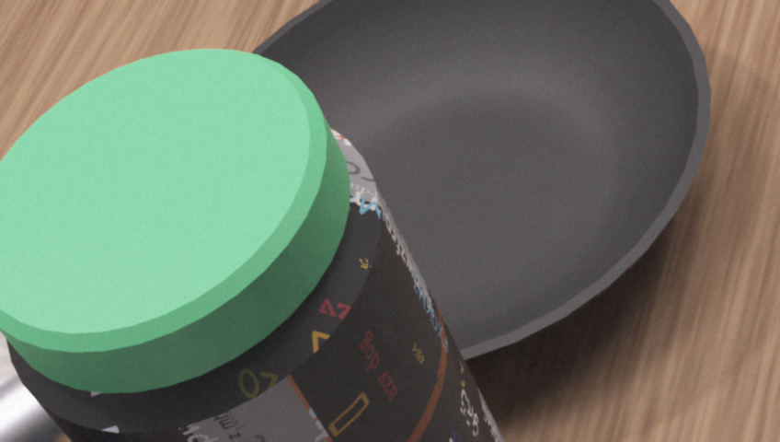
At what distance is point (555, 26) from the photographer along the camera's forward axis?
0.443 m

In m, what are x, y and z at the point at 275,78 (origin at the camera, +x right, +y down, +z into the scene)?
(-0.018, -0.023, 0.267)

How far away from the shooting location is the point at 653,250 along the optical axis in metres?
0.403

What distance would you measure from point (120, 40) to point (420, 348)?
0.270m

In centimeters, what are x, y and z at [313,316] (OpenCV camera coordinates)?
(-1.2, 1.5, 25.6)

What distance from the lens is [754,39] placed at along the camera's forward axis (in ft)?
1.432

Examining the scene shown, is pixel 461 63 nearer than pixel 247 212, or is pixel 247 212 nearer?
pixel 247 212

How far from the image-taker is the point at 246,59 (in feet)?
0.893

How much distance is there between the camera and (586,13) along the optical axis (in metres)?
0.436

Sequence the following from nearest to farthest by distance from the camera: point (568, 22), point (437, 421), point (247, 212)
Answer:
point (247, 212), point (437, 421), point (568, 22)

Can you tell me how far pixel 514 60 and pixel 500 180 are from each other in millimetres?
39

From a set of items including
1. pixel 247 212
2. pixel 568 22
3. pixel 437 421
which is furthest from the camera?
pixel 568 22

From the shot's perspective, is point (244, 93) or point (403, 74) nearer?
point (244, 93)

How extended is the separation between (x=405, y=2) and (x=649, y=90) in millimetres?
78

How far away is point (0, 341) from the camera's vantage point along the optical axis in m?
0.424

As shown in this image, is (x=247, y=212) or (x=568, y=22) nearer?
(x=247, y=212)

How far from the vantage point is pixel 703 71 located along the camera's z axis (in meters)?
0.395

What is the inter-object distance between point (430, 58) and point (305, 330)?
0.212 metres

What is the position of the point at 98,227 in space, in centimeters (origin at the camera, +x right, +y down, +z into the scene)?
(-4.5, 0.1, 25.8)

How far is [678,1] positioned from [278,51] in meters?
0.110

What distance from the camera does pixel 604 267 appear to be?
1.268 feet

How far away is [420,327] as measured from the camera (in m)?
0.281
